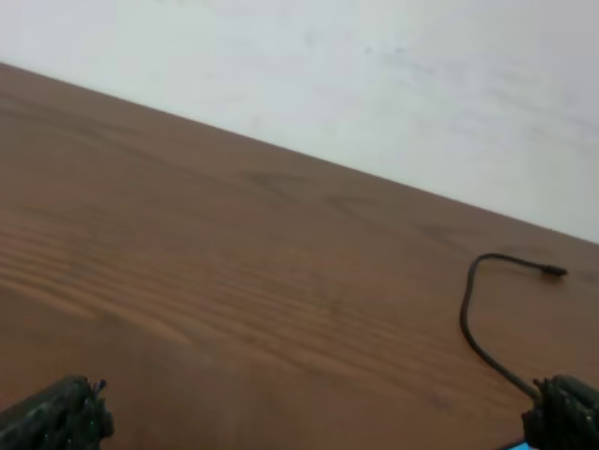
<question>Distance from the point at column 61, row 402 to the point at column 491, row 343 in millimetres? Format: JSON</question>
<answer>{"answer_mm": 382}</answer>
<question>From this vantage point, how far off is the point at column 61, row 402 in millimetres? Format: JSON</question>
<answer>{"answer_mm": 86}</answer>
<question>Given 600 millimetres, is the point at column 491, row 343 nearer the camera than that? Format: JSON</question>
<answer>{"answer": true}</answer>
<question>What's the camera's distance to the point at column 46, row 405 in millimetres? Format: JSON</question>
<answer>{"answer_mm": 82}</answer>
